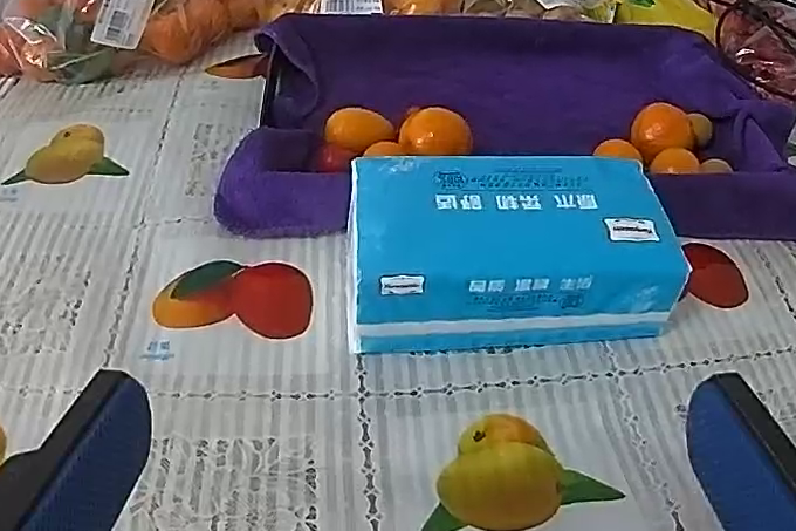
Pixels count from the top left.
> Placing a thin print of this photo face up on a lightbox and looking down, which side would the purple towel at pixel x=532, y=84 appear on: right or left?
right
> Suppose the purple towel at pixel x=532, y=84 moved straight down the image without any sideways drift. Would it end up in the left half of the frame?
no
